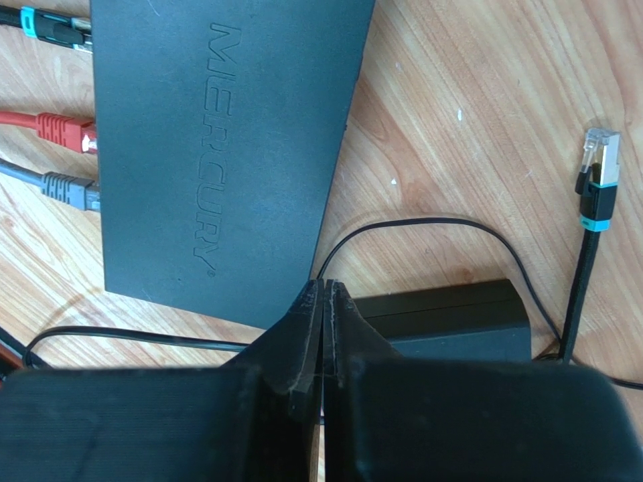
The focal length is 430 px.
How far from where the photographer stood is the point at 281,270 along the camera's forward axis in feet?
0.66

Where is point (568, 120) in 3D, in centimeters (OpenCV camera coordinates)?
(10.4, -5.1, 17.9)

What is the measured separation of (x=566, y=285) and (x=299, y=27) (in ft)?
0.58

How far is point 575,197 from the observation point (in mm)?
194

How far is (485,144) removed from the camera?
0.616 feet

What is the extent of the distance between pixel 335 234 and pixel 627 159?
0.13 metres

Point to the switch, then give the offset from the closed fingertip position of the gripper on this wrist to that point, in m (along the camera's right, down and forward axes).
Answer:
(222, 140), offset (-0.040, -0.057, 0.023)

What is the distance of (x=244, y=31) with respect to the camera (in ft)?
0.50

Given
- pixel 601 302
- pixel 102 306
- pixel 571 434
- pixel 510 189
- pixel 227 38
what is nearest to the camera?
pixel 571 434

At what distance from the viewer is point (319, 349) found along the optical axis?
0.09 m

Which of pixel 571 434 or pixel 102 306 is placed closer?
pixel 571 434

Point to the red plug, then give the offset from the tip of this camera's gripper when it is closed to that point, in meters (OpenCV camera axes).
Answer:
(61, 130), offset (-0.116, -0.066, 0.042)

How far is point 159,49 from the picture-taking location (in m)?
0.16

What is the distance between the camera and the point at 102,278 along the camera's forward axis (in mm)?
247

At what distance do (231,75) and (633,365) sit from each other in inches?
10.12

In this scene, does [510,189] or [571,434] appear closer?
[571,434]

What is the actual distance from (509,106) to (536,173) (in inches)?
1.34

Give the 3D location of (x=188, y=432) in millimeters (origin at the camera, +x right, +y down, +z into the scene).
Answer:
(-10, 14, 31)

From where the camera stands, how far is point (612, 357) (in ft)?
0.78
